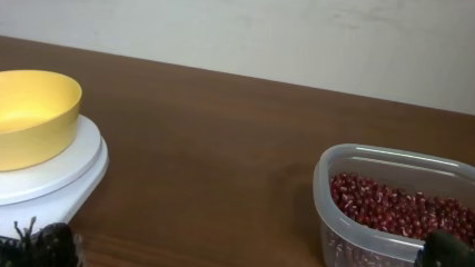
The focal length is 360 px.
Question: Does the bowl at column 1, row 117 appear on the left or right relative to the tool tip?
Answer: Going by the photo, left.

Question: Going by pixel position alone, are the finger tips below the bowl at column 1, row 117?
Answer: Yes.

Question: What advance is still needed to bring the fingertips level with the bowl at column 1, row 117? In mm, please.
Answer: About 248 mm, forward only.

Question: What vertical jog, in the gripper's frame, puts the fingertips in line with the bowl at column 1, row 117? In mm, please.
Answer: Go 81 mm down.

